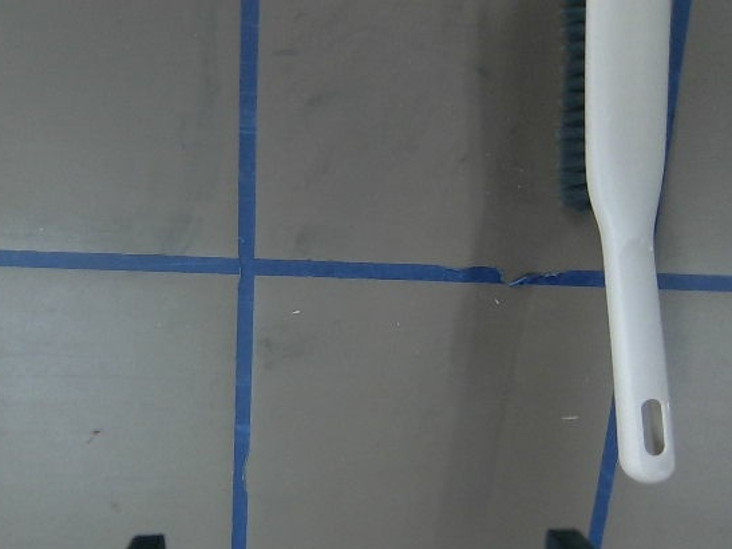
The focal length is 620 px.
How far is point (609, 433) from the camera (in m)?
0.40
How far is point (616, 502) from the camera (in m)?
0.41
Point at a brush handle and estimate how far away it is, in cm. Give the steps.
Location: (644, 421)
Edges: (630, 239), (648, 480)
Size in the image = sqrt((648 - 630)^2 + (480 - 239)^2) = 242 px
Actual size ≈ 12.0 cm
Depth = focal length * actual size / size in the image = 620 * 12.0 / 242 = 30.7 cm
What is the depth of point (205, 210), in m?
0.36
